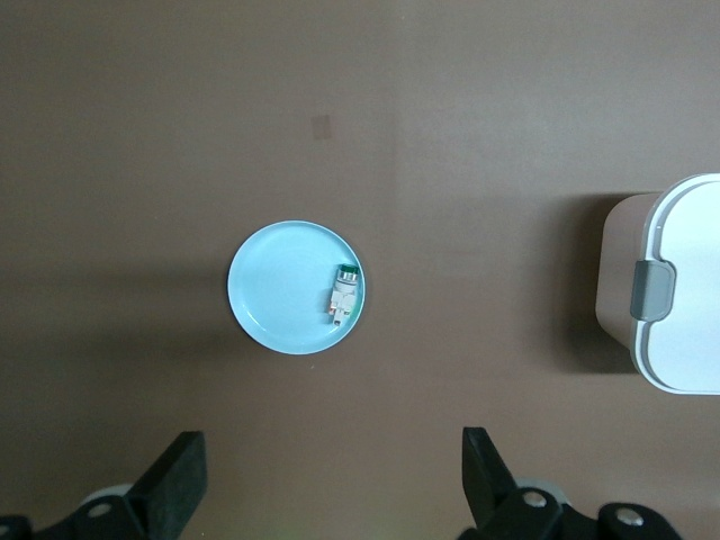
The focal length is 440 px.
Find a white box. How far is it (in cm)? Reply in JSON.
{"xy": [686, 326], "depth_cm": 45.9}
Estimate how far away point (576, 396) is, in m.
0.637
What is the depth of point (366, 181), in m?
0.578
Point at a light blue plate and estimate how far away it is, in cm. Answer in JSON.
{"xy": [275, 291], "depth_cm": 60.3}
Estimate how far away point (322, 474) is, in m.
0.659
